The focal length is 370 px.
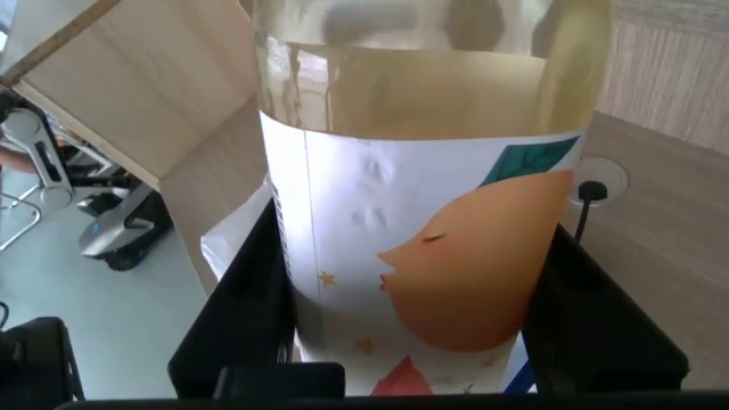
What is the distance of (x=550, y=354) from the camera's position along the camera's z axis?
0.08 m

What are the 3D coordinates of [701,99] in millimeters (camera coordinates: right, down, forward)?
(280, -86, 309)

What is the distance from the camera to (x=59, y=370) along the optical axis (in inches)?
17.62

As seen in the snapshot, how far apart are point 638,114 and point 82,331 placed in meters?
2.08

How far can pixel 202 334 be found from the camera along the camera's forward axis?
0.07 metres

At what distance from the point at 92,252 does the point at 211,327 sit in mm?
1949

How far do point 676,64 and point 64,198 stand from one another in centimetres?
203.4

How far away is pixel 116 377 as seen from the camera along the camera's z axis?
56.04 inches

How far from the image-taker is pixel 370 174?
0.201 ft

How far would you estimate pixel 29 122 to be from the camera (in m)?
1.39

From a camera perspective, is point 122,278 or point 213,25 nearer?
point 213,25

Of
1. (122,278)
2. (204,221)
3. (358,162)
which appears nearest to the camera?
(358,162)

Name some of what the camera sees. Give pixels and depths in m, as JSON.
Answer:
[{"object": "bottle", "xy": [427, 216], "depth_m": 0.064}]

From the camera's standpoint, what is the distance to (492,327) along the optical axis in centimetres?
8.1

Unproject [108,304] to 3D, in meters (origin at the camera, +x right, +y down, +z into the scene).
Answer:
(-1.158, 0.463, 1.678)

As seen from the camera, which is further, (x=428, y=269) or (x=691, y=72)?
(x=691, y=72)

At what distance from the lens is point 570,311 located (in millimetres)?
73

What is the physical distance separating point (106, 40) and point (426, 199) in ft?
2.25
